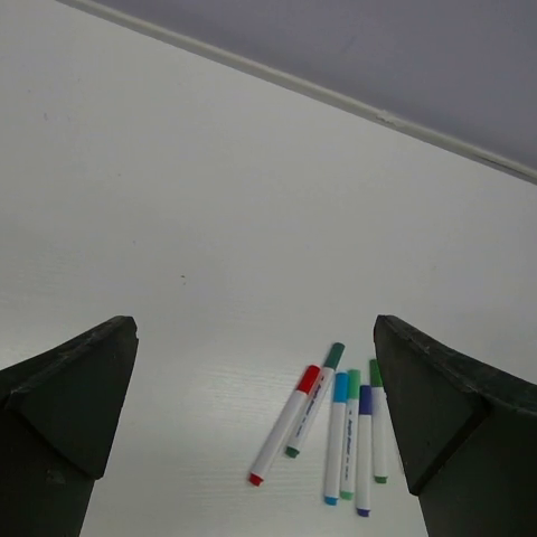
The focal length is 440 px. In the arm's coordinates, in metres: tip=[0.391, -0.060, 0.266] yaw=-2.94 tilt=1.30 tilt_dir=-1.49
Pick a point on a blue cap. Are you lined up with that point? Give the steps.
Blue cap: pixel (366, 396)
Going straight down, the gripper lands at: (139, 400)
Error right in the image: about 0.225 m
Error up in the image: about 0.012 m
Image right, in the arm's axes = (cos(yaw), sin(yaw)) = (cos(-2.94), sin(-2.94)) = (-0.980, -0.200)
Image up, in the arm's axes = (-sin(yaw), cos(yaw)) = (0.200, -0.980)
Move = error right * image right + error up * image up = 0.225 * (-0.980, -0.200) + 0.012 * (0.200, -0.980) = (-0.218, -0.057) m
Target = tip + move = (0.391, -0.060) + (-0.218, -0.057) = (0.173, -0.117) m
Length of the move = sqrt((-0.218)^2 + (-0.057)^2) = 0.225 m
Lined up (within 0.02 m)? 0.225 >= 0.02, so no
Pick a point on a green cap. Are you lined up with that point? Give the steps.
Green cap: pixel (337, 349)
Going straight down, the gripper lands at: (139, 400)
Error right in the image: about 0.191 m
Error up in the image: about 0.058 m
Image right, in the arm's axes = (cos(yaw), sin(yaw)) = (cos(-2.94), sin(-2.94)) = (-0.980, -0.200)
Image up, in the arm's axes = (-sin(yaw), cos(yaw)) = (0.200, -0.980)
Move = error right * image right + error up * image up = 0.191 * (-0.980, -0.200) + 0.058 * (0.200, -0.980) = (-0.176, -0.095) m
Target = tip + move = (0.391, -0.060) + (-0.176, -0.095) = (0.215, -0.155) m
Length of the move = sqrt((-0.176)^2 + (-0.095)^2) = 0.200 m
Lined up (within 0.02 m)? 0.200 >= 0.02, so no
